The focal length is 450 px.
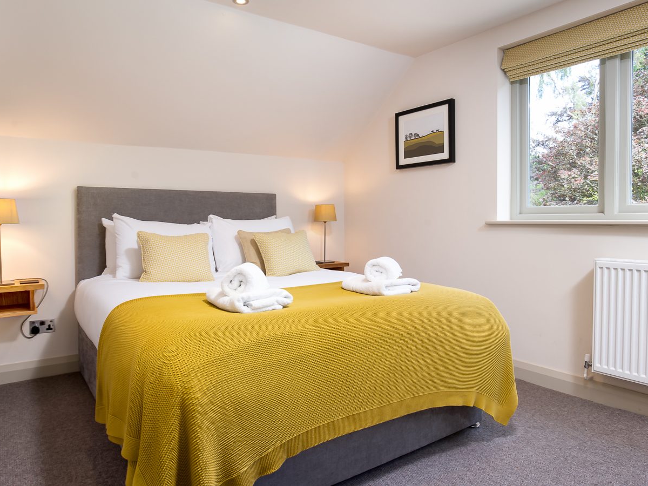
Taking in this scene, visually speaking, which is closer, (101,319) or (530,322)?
(101,319)

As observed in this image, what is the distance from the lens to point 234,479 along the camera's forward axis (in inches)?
53.3

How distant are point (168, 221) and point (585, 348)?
9.82 feet

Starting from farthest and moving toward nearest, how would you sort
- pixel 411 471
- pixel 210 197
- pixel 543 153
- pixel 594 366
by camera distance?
pixel 210 197, pixel 543 153, pixel 594 366, pixel 411 471

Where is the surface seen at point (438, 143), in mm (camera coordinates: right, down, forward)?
(887, -768, 3486)

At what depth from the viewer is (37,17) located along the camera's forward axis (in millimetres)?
2441

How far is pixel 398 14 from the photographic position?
2.89 meters

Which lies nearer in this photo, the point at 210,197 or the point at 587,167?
the point at 587,167

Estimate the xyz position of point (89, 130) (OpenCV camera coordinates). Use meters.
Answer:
(-1.68, -0.80, 3.19)

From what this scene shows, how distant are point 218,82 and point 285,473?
8.78 ft

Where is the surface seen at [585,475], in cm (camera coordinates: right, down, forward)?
(109, 97, 188)

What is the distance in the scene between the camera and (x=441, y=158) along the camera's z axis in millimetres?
3470

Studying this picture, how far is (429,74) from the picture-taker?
3573mm

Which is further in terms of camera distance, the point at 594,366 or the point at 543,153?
the point at 543,153

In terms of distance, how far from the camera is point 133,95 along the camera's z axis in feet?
10.2

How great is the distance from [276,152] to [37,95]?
189 cm

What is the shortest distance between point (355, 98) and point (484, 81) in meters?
1.11

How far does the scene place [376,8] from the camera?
110 inches

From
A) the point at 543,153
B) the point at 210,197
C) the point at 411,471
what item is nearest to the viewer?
the point at 411,471

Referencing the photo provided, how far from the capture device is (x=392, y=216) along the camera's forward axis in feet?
13.1

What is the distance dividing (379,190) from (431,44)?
1.29 metres

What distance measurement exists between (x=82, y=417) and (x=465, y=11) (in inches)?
129

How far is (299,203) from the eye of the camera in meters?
4.32
